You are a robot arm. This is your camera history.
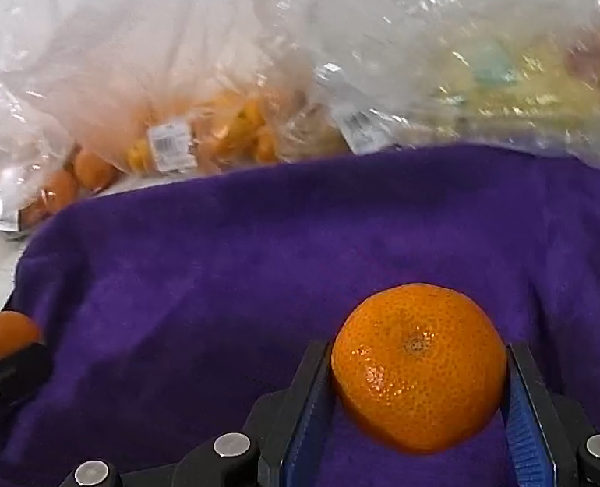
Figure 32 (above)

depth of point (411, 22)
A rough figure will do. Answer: Approx. 21 cm.
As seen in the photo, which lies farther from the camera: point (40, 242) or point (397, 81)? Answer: Point (40, 242).
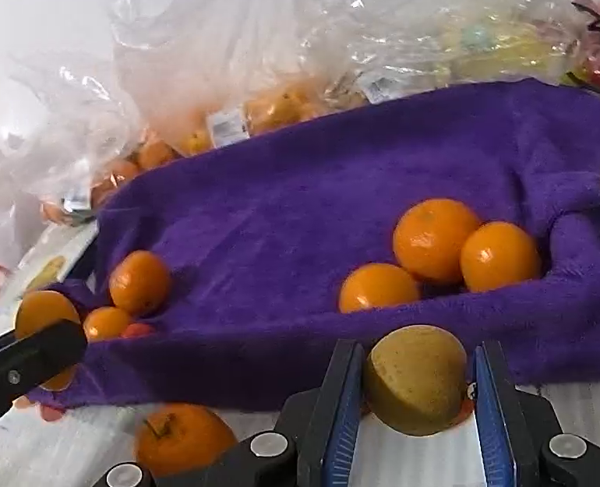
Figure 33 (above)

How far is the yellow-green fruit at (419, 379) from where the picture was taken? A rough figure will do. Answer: Approx. 11 cm.
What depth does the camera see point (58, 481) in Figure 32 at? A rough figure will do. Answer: Approx. 20 cm.
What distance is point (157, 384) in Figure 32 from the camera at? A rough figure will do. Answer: Approx. 22 cm.
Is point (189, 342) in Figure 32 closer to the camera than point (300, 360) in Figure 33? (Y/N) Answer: N.
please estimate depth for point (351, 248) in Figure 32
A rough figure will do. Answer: Approx. 25 cm.
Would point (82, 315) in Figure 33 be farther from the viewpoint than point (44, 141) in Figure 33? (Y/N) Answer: N.
